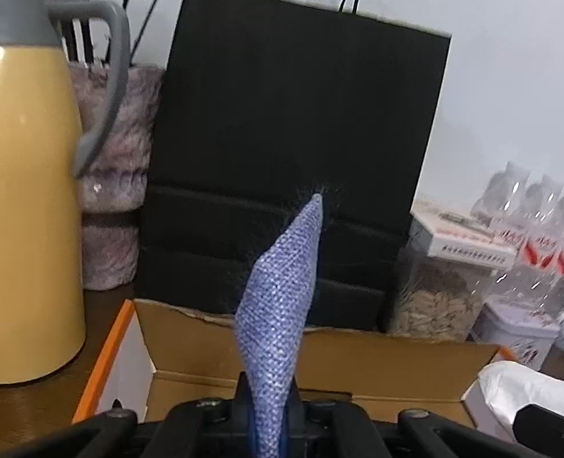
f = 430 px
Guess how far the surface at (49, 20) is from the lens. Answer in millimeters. 237 mm
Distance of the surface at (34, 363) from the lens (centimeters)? 28.0 cm
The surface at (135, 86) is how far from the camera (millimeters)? 371 mm
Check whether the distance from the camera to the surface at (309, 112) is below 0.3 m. No
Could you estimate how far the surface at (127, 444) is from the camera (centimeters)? 8.1 cm
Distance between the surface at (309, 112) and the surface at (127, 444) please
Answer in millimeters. 344 mm
